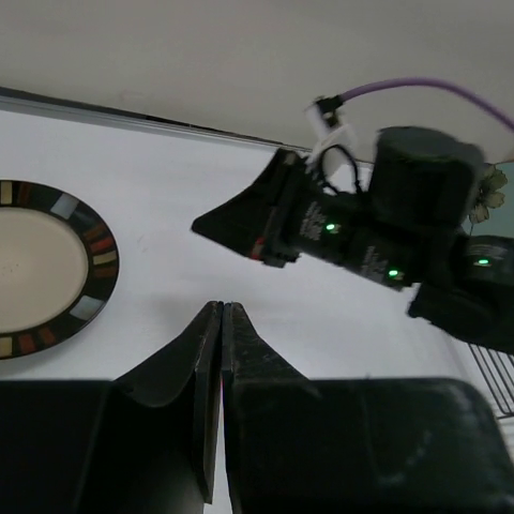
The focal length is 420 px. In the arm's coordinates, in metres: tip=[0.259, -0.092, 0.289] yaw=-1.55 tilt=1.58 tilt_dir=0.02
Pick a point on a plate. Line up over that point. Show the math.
Plate: at (5, 265)
Going straight down, the gripper lands at: (135, 481)
Error right in the image ≈ -0.162 m
Error up in the image ≈ 0.192 m
Image right, in the arm's axes = (cos(yaw), sin(yaw)) = (cos(-1.55), sin(-1.55)) = (0.021, -1.000)
Image up, in the arm's axes = (-sin(yaw), cos(yaw)) = (1.000, 0.021)
Move = error right · image right + error up · image up = -0.162 · (0.021, -1.000) + 0.192 · (1.000, 0.021) = (0.189, 0.166) m
Target = tip + move = (0.259, -0.092) + (0.189, 0.166) = (0.448, 0.074) m
Distance to move = √(0.189² + 0.166²) = 0.252 m
Already lined up (within 0.02 m)? 0.252 ≥ 0.02, so no
